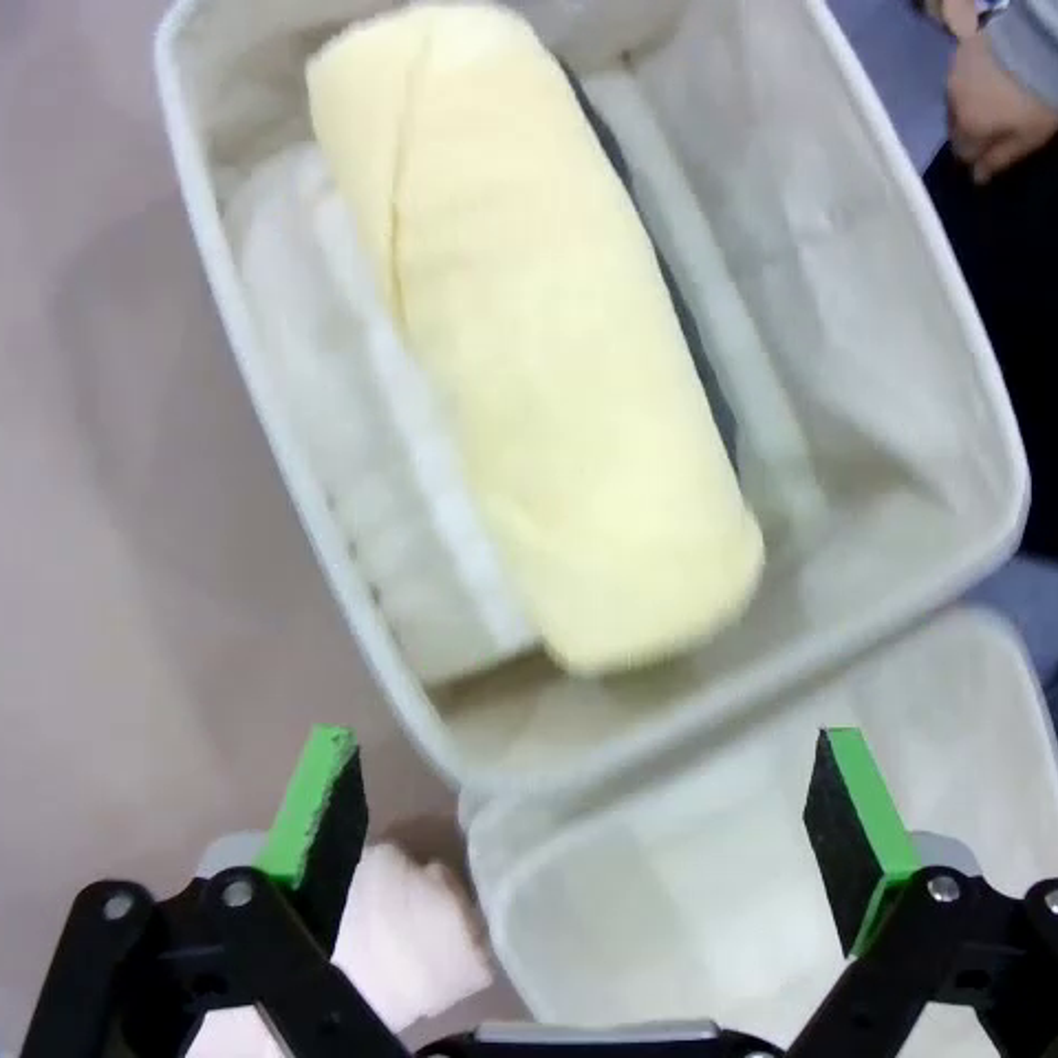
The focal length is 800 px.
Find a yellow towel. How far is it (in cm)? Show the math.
Pixel: (538, 375)
Endpoints: (425, 378), (662, 275)
Apparent size = sqrt((662 - 425)^2 + (378 - 275)^2) = 258 px
Real size: about 7.7 cm
Depth = focal length * real size / apparent size = 800 * 7.7 / 258 = 23.9 cm
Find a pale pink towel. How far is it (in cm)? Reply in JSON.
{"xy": [406, 935], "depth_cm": 28.2}
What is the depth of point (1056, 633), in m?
1.37
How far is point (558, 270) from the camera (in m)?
0.22
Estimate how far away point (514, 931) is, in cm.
23.2
